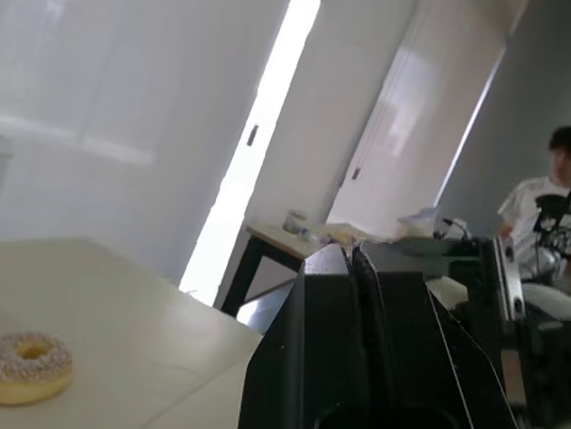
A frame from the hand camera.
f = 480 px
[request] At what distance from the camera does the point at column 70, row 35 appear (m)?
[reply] approximately 0.882m
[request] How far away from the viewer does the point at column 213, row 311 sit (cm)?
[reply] approximately 78.4cm
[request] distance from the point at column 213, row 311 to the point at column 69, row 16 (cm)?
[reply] approximately 57.9cm
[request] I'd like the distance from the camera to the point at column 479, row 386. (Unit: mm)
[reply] approximately 60mm
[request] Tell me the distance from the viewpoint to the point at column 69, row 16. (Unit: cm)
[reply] approximately 86.9cm
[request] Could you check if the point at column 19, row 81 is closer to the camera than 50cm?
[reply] no
